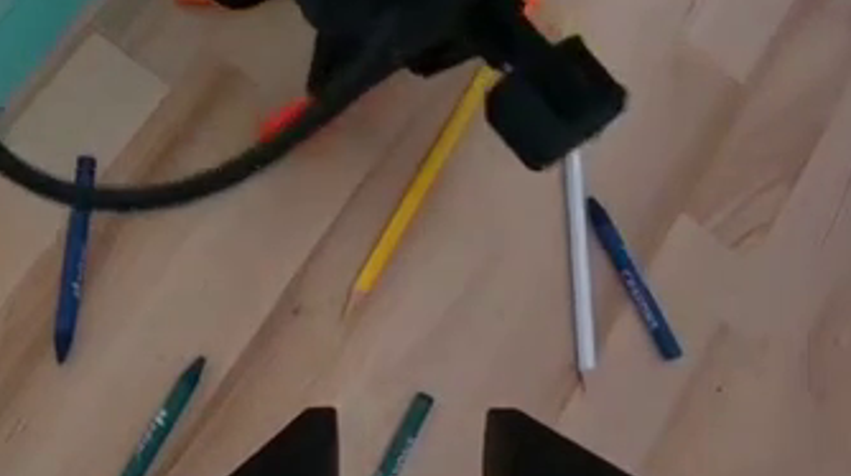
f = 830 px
1. how far ahead of the gripper tips is the yellow stick along its axis
In inches, please. Round it.
11 inches forward.
